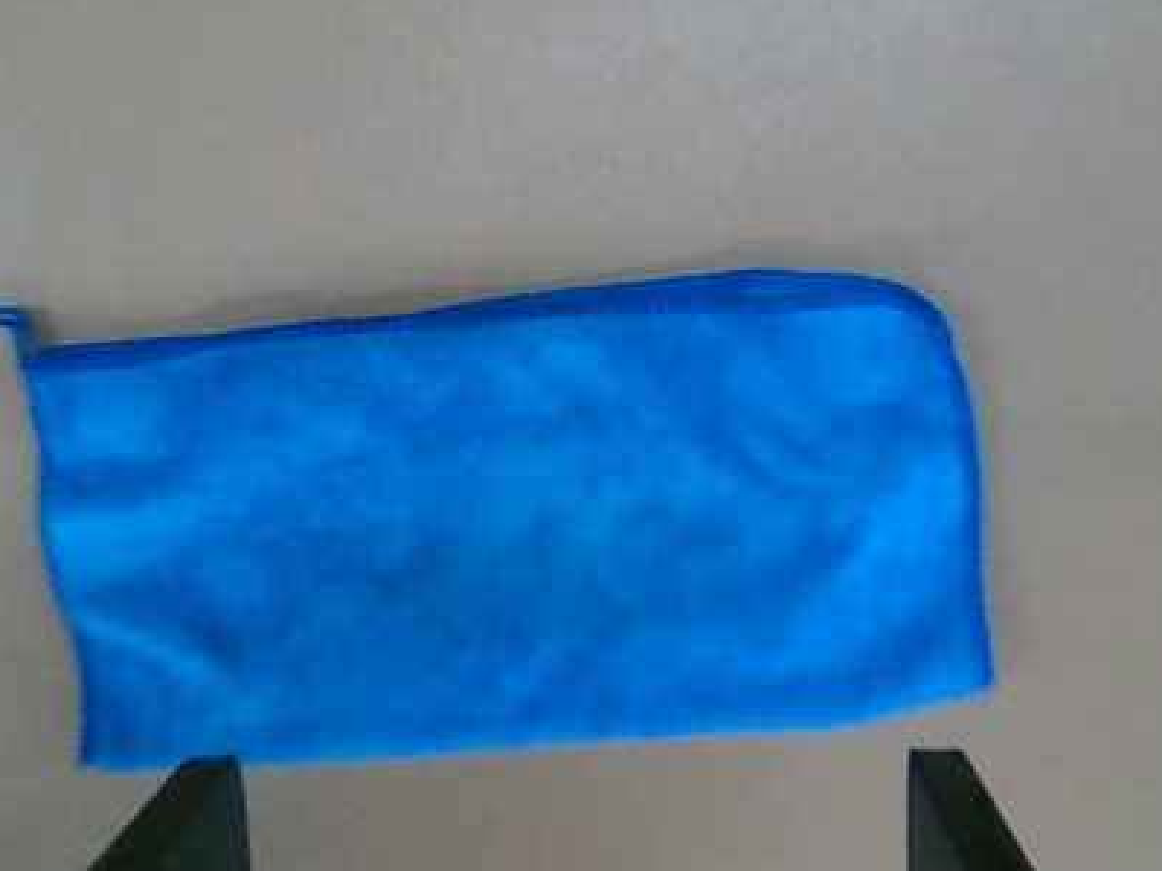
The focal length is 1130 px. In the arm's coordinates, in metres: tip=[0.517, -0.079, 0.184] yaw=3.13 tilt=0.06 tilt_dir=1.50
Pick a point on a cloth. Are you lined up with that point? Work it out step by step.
Cloth: at (666, 506)
Going straight down, the gripper lands at: (612, 451)
Offset right in the picture ≈ 0.016 m
Offset up in the picture ≈ -0.018 m
Picture right, in the arm's axes = (cos(yaw), sin(yaw)) = (cos(3.13), sin(3.13)) = (-1.000, 0.012)
Picture up, in the arm's axes = (-sin(yaw), cos(yaw)) = (-0.012, -1.000)
Move = offset right × picture right + offset up × picture up = 0.016 × (-1.000, 0.012) + (-0.018) × (-0.012, -1.000) = (-0.016, 0.018) m
Target = tip + move = (0.517, -0.079) + (-0.016, 0.018) = (0.501, -0.061) m
Length of the move = √((-0.016)² + 0.018²) = 0.024 m
Lined up (within 0.02 m)? 0.024 ≥ 0.02, so no
